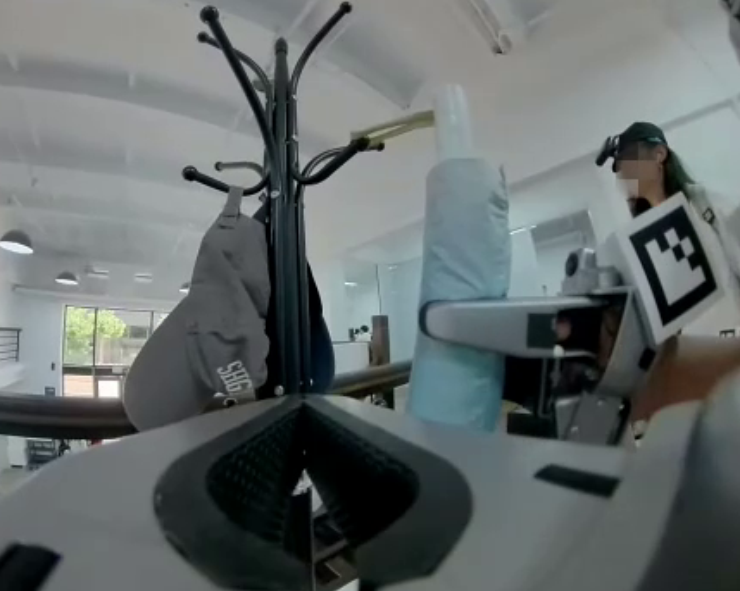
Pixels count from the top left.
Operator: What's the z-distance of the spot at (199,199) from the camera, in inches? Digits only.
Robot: 146.4
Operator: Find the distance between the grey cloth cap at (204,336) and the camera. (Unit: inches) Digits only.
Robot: 8.0
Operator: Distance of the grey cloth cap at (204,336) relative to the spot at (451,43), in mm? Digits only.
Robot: 3217
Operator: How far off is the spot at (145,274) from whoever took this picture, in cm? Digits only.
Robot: 456.4
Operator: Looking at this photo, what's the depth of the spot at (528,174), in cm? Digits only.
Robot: 194.5
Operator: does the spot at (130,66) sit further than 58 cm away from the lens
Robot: yes
